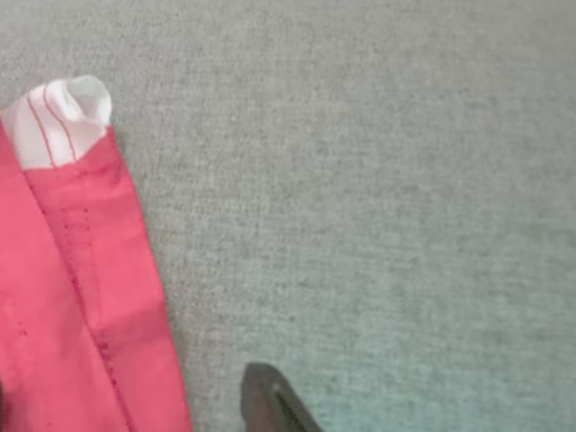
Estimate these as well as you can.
true distance pixel (433, 209) to pixel (103, 140) (centimeters) = 7.4
true distance pixel (183, 410) to pixel (306, 333) (centimeters) = 3.1
true distance pixel (212, 171) to pixel (432, 193) (centimeters) = 4.8
nearer the camera, pixel (377, 50) or pixel (183, 410) = pixel (183, 410)
